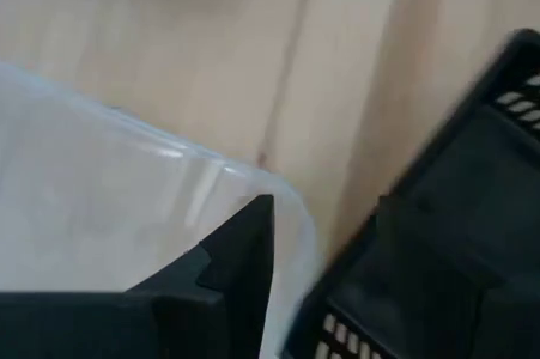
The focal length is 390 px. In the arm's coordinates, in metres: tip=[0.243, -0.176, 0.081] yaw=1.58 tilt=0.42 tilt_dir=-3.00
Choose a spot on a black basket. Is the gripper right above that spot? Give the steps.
Black basket: at (523, 204)
Going straight down, the gripper lands at: (318, 195)
Error right in the image ≈ 0.103 m
Error up in the image ≈ -0.004 m
Image right, in the arm's axes = (cos(yaw), sin(yaw)) = (cos(1.58), sin(1.58)) = (-0.009, 1.000)
Image up, in the arm's axes = (-sin(yaw), cos(yaw)) = (-1.000, -0.009)
Move = error right · image right + error up · image up = 0.103 · (-0.009, 1.000) + (-0.004) · (-1.000, -0.009) = (0.003, 0.103) m
Target = tip + move = (0.243, -0.176) + (0.003, 0.103) = (0.246, -0.073) m
Distance to move = √(0.003² + 0.103²) = 0.103 m
Lined up (within 0.02 m)? 0.103 ≥ 0.02, so no
